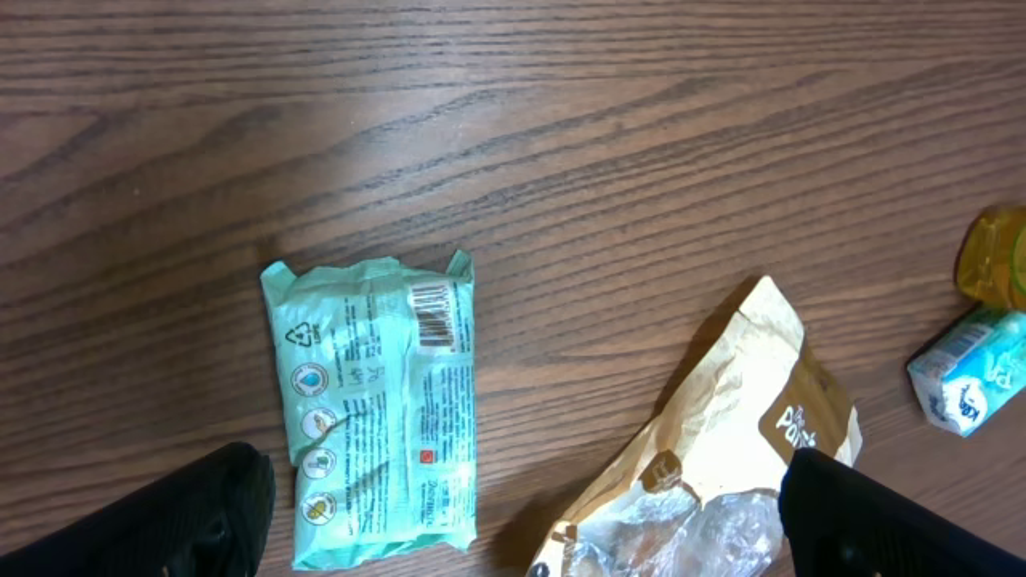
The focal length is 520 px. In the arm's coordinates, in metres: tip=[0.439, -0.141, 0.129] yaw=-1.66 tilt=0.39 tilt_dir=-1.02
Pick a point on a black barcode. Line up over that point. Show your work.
Black barcode: at (433, 310)
Where the gripper would land: (419, 314)
Gap right in the picture ~ 0.005 m
Gap up in the picture ~ 0.001 m
Picture right, in the arm's axes = (cos(yaw), sin(yaw)) = (cos(-1.66), sin(-1.66)) = (-0.089, -0.996)
Picture up, in the arm's axes = (-sin(yaw), cos(yaw)) = (0.996, -0.089)
Move = gap right * picture right + gap up * picture up = 0.005 * (-0.089, -0.996) + 0.001 * (0.996, -0.089) = (0.001, -0.005) m
Target = tip + move = (0.439, -0.141) + (0.001, -0.005) = (0.440, -0.146) m
Distance to move = sqrt(0.001**2 + (-0.005)**2) = 0.005 m
Lined up before the move (within 0.02 m)? 0.005 < 0.02, so yes
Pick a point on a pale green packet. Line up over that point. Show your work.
Pale green packet: at (372, 319)
Where the gripper would land: (419, 314)
Gap right in the picture ~ -0.018 m
Gap up in the picture ~ -0.001 m
Picture right, in the arm's axes = (cos(yaw), sin(yaw)) = (cos(-1.66), sin(-1.66)) = (-0.089, -0.996)
Picture up, in the arm's axes = (-sin(yaw), cos(yaw)) = (0.996, -0.089)
Move = gap right * picture right + gap up * picture up = -0.018 * (-0.089, -0.996) + (-0.001) * (0.996, -0.089) = (0.001, 0.018) m
Target = tip + move = (0.439, -0.141) + (0.001, 0.018) = (0.440, -0.123) m
Distance to move = sqrt(0.001**2 + 0.018**2) = 0.018 m
Lined up before the move (within 0.02 m)? 0.018 < 0.02, so yes
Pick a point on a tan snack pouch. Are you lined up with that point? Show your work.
Tan snack pouch: at (757, 406)
Where the gripper would land: (419, 314)
Gap right in the picture ~ 0.162 m
Gap up in the picture ~ -0.057 m
Picture right, in the arm's axes = (cos(yaw), sin(yaw)) = (cos(-1.66), sin(-1.66)) = (-0.089, -0.996)
Picture up, in the arm's axes = (-sin(yaw), cos(yaw)) = (0.996, -0.089)
Move = gap right * picture right + gap up * picture up = 0.162 * (-0.089, -0.996) + (-0.057) * (0.996, -0.089) = (-0.071, -0.156) m
Target = tip + move = (0.439, -0.141) + (-0.071, -0.156) = (0.368, -0.297) m
Distance to move = sqrt((-0.071)**2 + (-0.156)**2) = 0.171 m
Lined up (within 0.02 m)? 0.171 >= 0.02, so no
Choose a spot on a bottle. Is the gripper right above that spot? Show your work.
Bottle: at (991, 258)
Where the gripper would land: (419, 314)
Gap right in the picture ~ 0.336 m
Gap up in the picture ~ 0.008 m
Picture right, in the arm's axes = (cos(yaw), sin(yaw)) = (cos(-1.66), sin(-1.66)) = (-0.089, -0.996)
Picture up, in the arm's axes = (-sin(yaw), cos(yaw)) = (0.996, -0.089)
Move = gap right * picture right + gap up * picture up = 0.336 * (-0.089, -0.996) + 0.008 * (0.996, -0.089) = (-0.022, -0.335) m
Target = tip + move = (0.439, -0.141) + (-0.022, -0.335) = (0.417, -0.476) m
Distance to move = sqrt((-0.022)**2 + (-0.335)**2) = 0.336 m
Lined up (within 0.02 m)? 0.336 >= 0.02, so no
